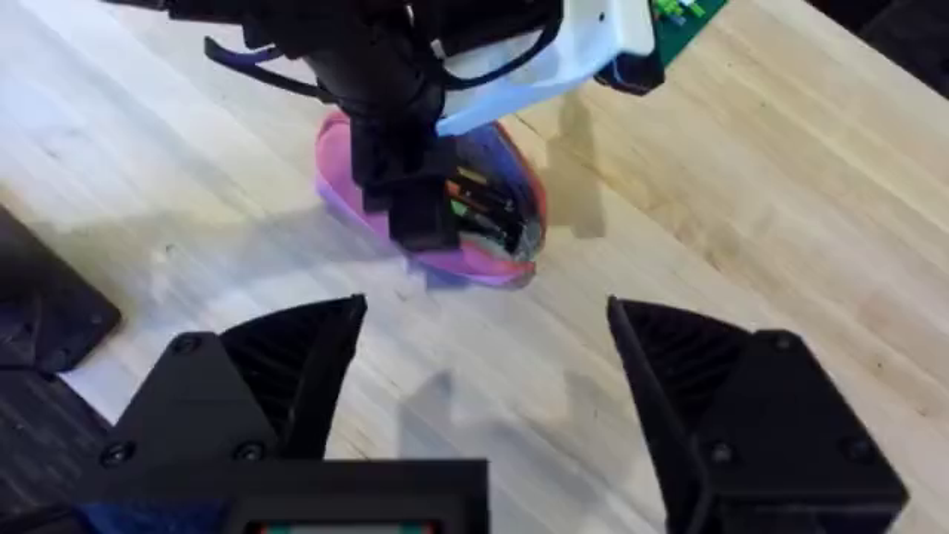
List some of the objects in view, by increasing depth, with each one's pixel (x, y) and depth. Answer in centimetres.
- pink pencil pouch: [487, 150], 44.4 cm
- green tray: [672, 37], 56.9 cm

